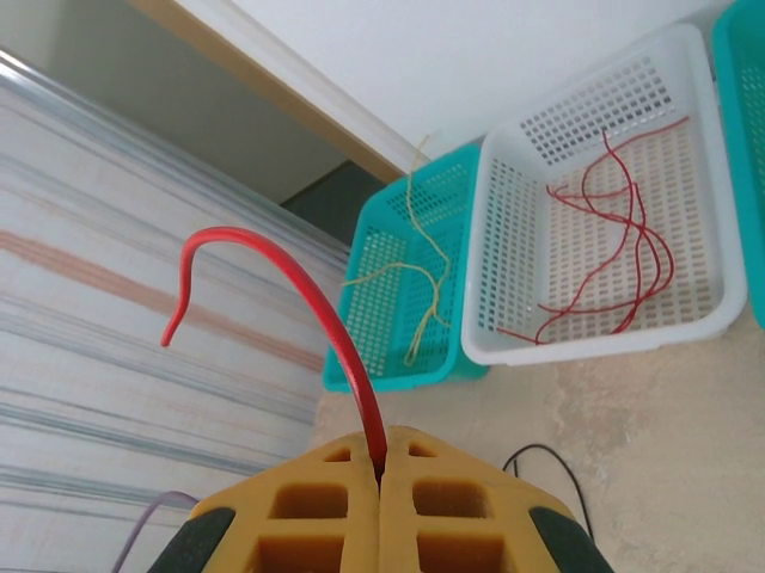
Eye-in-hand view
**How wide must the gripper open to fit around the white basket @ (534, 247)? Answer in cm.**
27.0

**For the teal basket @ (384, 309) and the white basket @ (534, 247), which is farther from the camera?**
teal basket

